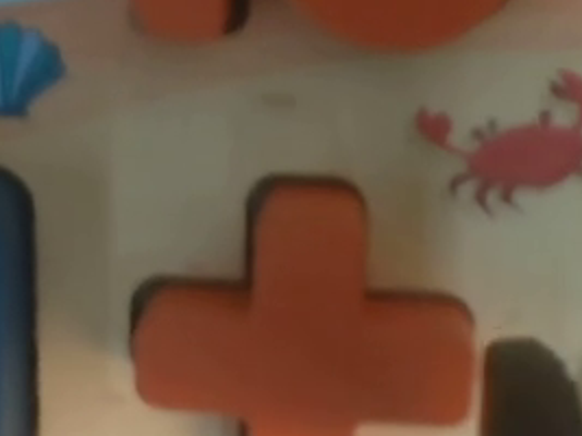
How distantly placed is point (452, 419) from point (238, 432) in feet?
0.080

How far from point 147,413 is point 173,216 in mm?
24

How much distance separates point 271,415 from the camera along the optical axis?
0.450 ft

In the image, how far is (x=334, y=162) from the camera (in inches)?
5.28

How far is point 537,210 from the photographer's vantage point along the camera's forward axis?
13.4cm

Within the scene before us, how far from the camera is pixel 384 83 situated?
131 millimetres

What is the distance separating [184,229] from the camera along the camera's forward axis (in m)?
0.138

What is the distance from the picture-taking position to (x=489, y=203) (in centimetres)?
13.4

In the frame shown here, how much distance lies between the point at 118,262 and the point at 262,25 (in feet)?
0.099

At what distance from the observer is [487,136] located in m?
0.132

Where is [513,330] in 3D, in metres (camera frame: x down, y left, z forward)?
(0.012, -0.023, 0.139)

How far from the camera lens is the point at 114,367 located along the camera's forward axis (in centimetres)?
14.4

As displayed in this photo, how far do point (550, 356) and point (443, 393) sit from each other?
2.3 cm

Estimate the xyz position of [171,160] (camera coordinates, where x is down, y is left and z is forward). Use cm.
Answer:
(-0.6, 1.2, 13.5)

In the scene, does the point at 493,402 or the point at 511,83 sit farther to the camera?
the point at 511,83

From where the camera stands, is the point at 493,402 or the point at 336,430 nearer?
the point at 493,402

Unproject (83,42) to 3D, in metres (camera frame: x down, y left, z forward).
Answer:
(-0.018, 0.021, 0.132)

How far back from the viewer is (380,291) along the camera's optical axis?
138mm

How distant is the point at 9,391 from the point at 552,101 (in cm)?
6.3
